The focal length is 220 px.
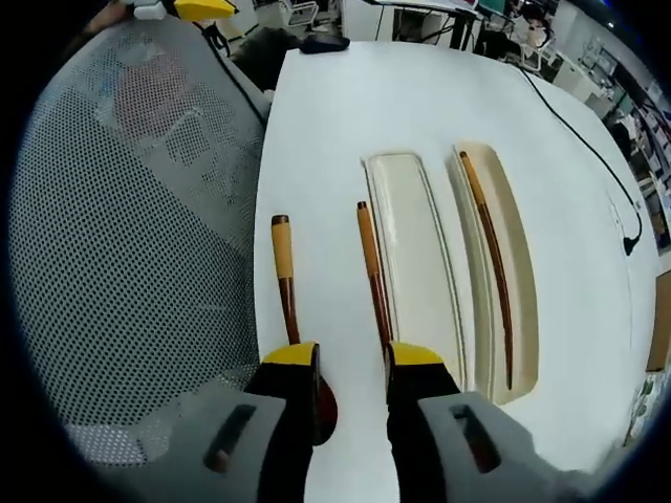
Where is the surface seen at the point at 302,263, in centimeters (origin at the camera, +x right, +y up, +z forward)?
(-3.5, -1.4, 17.2)

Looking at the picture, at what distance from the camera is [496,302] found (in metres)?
0.147

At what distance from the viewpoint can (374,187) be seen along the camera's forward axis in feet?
0.631

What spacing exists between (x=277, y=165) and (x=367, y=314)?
0.166 metres

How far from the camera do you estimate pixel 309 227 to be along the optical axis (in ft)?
0.597

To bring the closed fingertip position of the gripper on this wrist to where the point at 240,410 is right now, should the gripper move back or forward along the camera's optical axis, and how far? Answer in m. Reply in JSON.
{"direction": "back", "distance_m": 0.077}

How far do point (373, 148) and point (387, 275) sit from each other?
128 millimetres

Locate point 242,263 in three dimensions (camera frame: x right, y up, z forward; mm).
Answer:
(-102, -18, 201)

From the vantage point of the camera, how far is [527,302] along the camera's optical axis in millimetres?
137

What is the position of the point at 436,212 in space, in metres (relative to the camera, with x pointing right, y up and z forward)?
(0.078, 0.029, 0.181)

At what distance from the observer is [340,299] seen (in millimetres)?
162

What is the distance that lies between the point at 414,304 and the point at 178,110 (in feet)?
0.884

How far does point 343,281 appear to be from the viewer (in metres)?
0.166

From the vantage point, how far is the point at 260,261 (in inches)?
6.83

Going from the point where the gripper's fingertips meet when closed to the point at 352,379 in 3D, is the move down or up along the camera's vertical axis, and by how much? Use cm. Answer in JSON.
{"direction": "down", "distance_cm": 4.3}

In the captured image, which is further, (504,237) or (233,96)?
(233,96)

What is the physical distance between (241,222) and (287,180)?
0.065m

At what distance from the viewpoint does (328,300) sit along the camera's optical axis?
162 mm

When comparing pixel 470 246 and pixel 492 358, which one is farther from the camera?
pixel 470 246

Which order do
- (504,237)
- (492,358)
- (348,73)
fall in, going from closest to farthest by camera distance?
(492,358), (504,237), (348,73)

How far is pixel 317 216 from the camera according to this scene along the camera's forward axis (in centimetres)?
18.5

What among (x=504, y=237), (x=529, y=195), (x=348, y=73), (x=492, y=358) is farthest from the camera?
(x=348, y=73)

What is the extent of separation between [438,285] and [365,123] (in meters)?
0.187

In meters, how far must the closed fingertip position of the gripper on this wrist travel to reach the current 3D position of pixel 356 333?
0.027

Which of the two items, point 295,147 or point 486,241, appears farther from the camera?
point 295,147

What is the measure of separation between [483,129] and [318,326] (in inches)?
11.72

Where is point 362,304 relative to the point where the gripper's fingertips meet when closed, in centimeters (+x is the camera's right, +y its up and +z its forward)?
(0.0, 1.2, 3.2)
